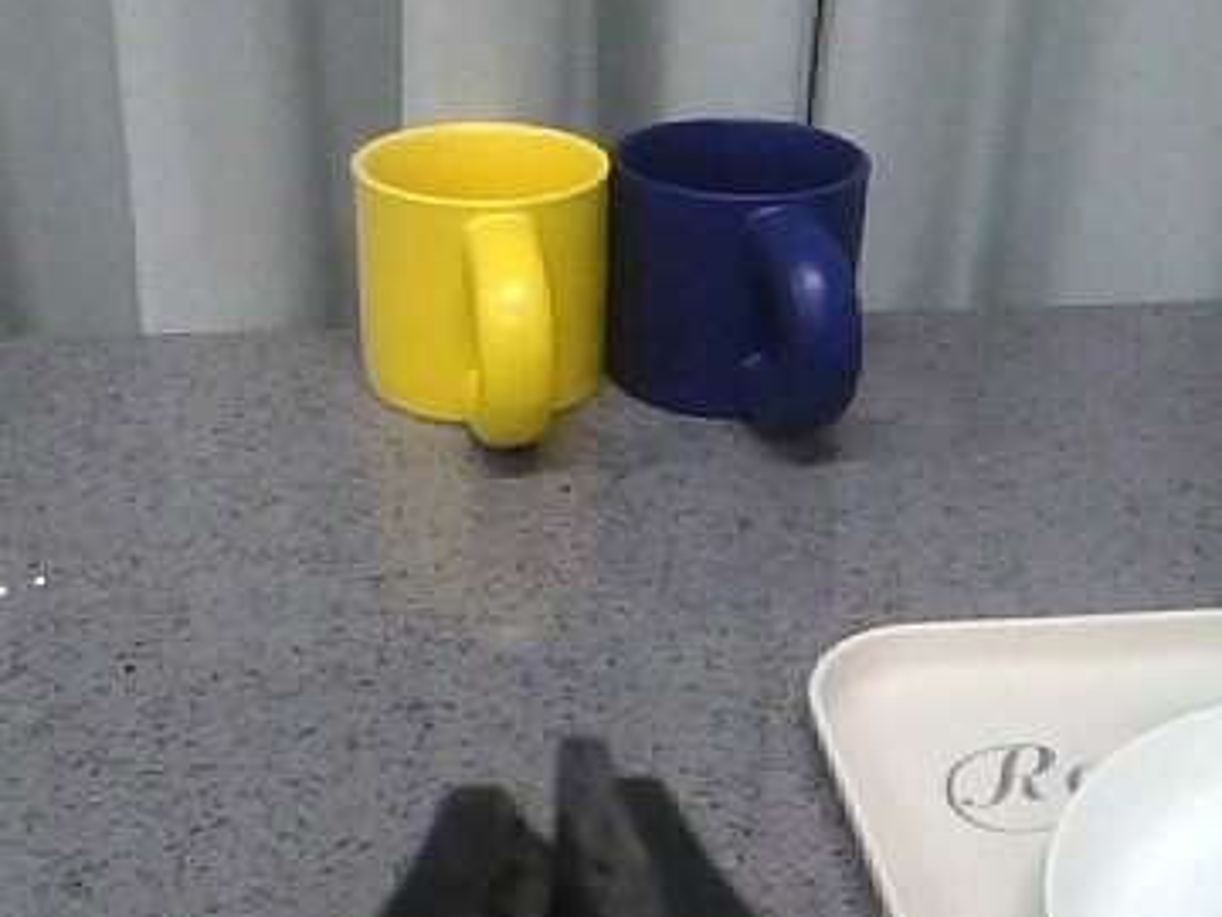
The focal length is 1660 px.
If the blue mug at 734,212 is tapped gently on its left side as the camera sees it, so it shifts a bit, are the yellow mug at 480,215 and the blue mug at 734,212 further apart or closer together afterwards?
further apart
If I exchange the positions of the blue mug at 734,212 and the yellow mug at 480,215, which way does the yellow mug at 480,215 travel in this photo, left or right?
right
